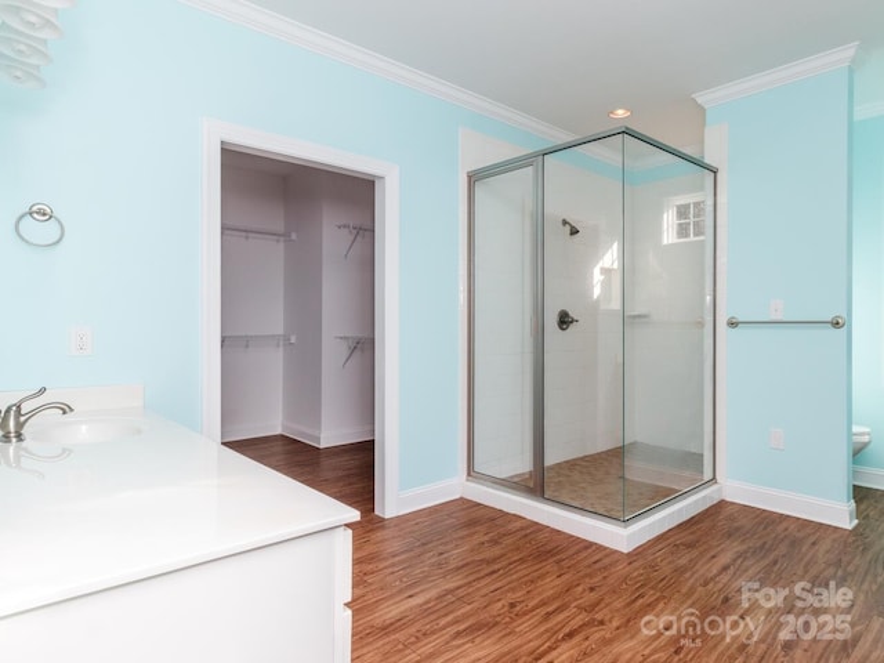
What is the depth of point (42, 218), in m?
1.98
